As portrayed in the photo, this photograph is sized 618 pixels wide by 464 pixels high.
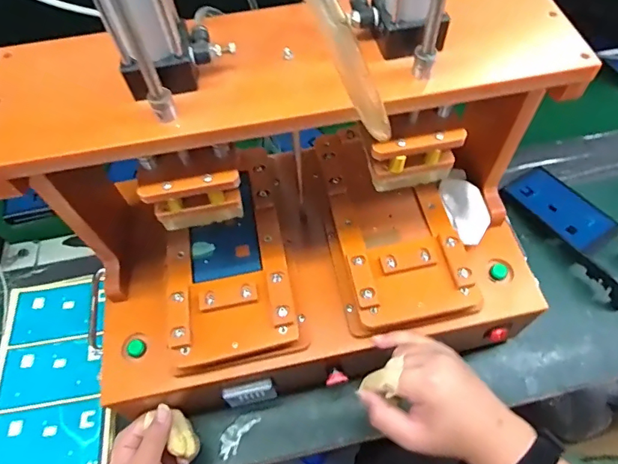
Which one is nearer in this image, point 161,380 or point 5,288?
point 161,380

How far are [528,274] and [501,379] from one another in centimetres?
15.3

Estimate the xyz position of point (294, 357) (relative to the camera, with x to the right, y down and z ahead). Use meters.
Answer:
(-0.014, 0.121, 0.468)

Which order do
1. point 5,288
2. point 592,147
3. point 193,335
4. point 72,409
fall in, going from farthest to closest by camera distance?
1. point 592,147
2. point 5,288
3. point 72,409
4. point 193,335

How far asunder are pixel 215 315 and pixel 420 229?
0.225 meters

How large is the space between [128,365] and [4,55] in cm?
30.1

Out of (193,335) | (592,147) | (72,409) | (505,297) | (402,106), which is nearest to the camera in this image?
(402,106)

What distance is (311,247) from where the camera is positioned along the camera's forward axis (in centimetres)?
54.6

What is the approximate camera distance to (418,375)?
0.404 metres

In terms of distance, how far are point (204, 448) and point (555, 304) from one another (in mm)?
470

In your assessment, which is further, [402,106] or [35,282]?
[35,282]

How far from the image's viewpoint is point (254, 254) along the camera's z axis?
1.615 ft

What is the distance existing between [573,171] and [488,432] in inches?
18.64

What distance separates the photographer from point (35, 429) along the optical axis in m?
0.557

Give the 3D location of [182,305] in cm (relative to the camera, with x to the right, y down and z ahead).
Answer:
(-12.1, 6.9, 45.8)

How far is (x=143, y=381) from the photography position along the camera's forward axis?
47.1 centimetres

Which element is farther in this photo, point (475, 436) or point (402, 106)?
point (475, 436)

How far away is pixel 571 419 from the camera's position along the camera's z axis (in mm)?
905

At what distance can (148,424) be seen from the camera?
1.604 feet

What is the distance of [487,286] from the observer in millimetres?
502

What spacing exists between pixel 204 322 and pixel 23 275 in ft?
1.193

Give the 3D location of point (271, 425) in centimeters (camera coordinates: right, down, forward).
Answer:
(-4.3, 22.2, 56.0)

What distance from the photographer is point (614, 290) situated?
58.9cm
